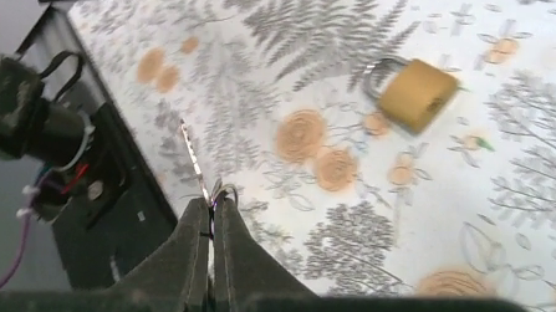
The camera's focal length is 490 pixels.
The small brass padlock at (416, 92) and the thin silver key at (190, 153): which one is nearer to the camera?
The small brass padlock.
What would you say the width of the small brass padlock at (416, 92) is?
3.8 cm.
